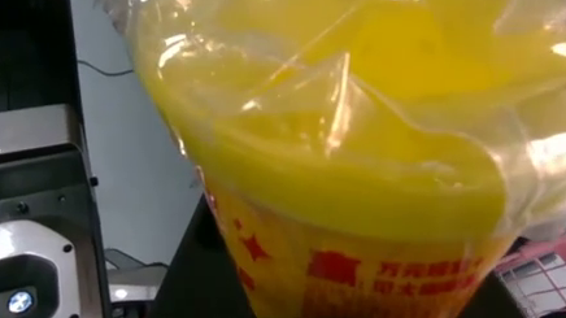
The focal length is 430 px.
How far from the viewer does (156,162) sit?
1291 millimetres

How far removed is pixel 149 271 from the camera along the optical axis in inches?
36.78

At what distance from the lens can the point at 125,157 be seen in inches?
51.21

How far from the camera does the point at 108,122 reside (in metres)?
1.357
